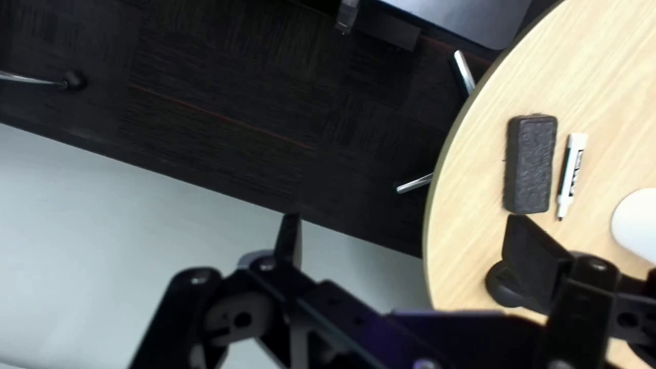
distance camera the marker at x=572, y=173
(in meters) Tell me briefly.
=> The range from the camera to the marker at x=572, y=173 is 0.485 m.
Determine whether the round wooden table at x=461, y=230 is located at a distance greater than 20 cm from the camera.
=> Yes
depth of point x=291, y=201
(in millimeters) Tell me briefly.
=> The depth of point x=291, y=201 is 1271 mm.
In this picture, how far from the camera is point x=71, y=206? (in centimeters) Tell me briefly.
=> The camera is separated from point x=71, y=206 by 83.6 cm.
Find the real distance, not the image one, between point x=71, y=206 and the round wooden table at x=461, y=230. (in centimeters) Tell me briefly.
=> The estimated distance from the round wooden table at x=461, y=230 to point x=71, y=206 is 81.9 cm.
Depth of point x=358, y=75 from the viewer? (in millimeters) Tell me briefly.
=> Point x=358, y=75 lies at roughly 1165 mm from the camera.
